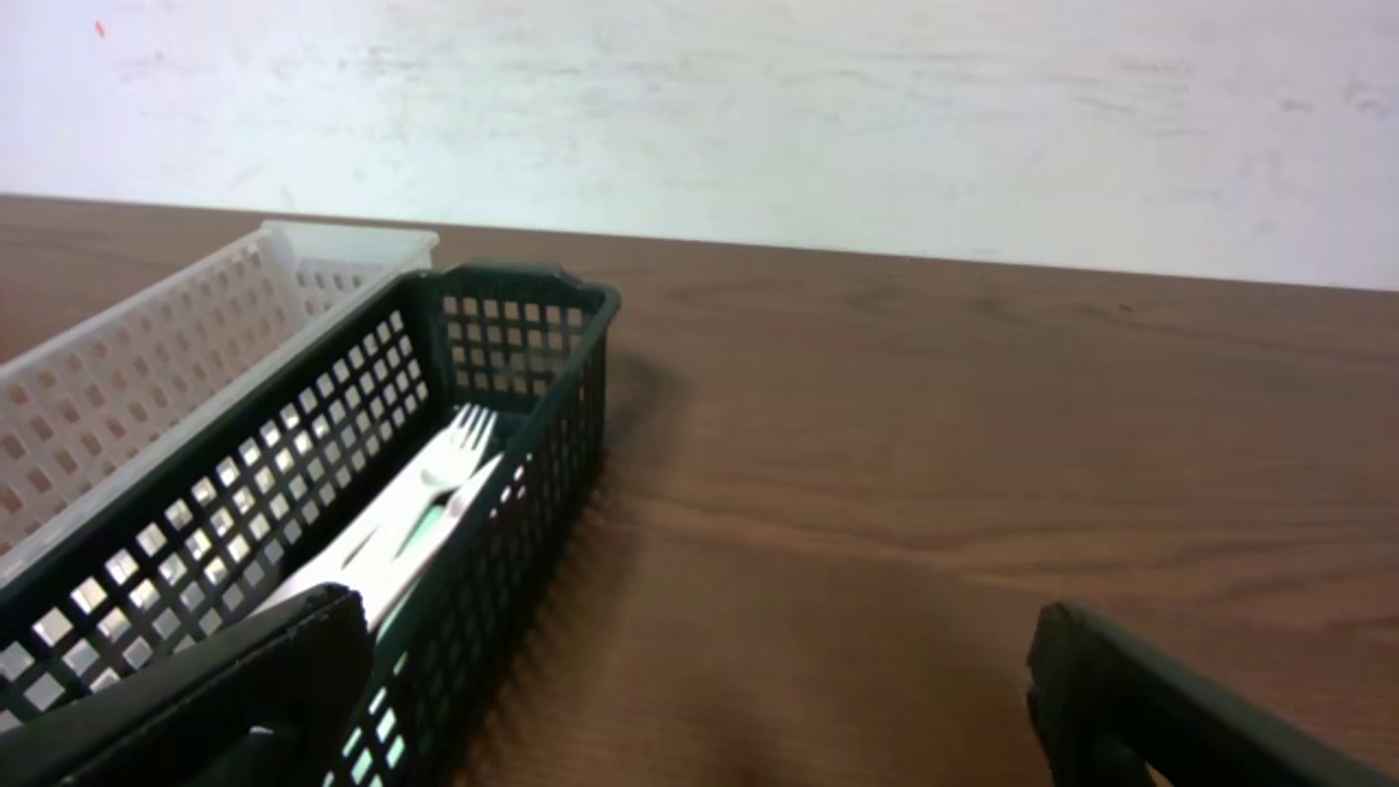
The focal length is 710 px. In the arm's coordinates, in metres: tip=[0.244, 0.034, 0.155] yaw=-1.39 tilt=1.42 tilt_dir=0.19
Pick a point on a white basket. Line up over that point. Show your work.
White basket: pixel (151, 374)
Where the gripper would land: below the picture
Gap right in the picture ≈ -0.291 m
Gap up in the picture ≈ 0.248 m
Picture right, in the arm's axes = (cos(yaw), sin(yaw)) = (cos(-1.39), sin(-1.39)) = (0.180, -0.984)
Picture up, in the arm's axes = (-sin(yaw), cos(yaw)) = (0.984, 0.180)
Move = gap right · picture right + gap up · picture up = -0.291 · (0.180, -0.984) + 0.248 · (0.984, 0.180) = (0.192, 0.331) m
New position = tip + move = (0.244, 0.034) + (0.192, 0.331) = (0.436, 0.365) m
Distance to move = √(0.192² + 0.331²) = 0.383 m
Already lined up (within 0.02 m)? 0.383 ≥ 0.02, so no
